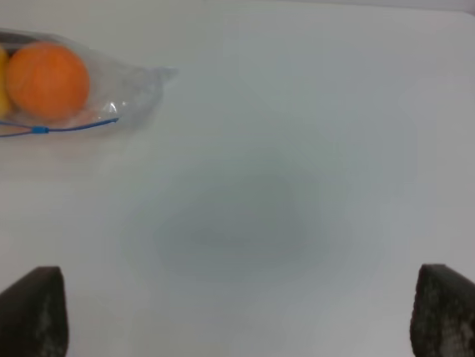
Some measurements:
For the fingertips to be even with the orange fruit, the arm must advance 381 mm.
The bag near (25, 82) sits 429 mm from the gripper's fingertips.
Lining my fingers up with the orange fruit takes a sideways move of 168 mm to the left.
